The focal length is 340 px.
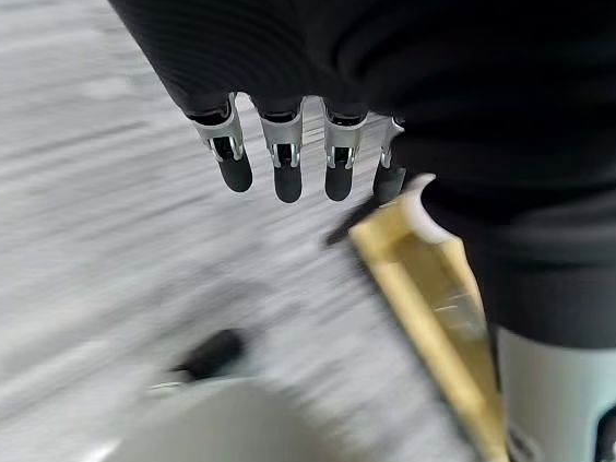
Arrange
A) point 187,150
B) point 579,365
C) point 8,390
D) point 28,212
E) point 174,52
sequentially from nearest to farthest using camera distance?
1. point 579,365
2. point 174,52
3. point 8,390
4. point 28,212
5. point 187,150

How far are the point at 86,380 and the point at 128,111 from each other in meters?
0.438

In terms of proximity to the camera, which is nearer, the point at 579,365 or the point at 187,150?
the point at 579,365

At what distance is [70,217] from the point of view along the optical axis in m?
0.532

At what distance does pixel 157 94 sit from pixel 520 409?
0.703m

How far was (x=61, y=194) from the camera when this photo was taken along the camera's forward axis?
53.7 cm

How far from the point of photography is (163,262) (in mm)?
554

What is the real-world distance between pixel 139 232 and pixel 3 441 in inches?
12.99

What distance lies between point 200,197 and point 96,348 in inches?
11.28

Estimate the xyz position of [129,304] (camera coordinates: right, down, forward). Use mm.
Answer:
(-275, 114, 520)

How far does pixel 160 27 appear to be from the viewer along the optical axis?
0.243 feet

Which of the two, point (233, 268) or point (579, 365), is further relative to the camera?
point (233, 268)

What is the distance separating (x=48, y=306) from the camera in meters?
0.487

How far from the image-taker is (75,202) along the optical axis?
1.774 ft

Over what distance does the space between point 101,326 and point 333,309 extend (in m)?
0.379

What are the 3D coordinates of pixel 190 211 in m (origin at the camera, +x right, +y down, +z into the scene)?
(-0.202, -0.033, 0.593)

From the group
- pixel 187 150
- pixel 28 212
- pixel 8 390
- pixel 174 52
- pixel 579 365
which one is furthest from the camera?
pixel 187 150

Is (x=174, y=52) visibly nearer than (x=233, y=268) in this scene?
Yes

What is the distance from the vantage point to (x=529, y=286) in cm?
6.0

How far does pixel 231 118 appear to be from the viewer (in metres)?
0.141

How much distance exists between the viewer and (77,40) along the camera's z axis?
617mm

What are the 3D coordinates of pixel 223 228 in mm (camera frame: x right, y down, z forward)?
(-149, -3, 603)

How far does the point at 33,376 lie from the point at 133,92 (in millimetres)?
476
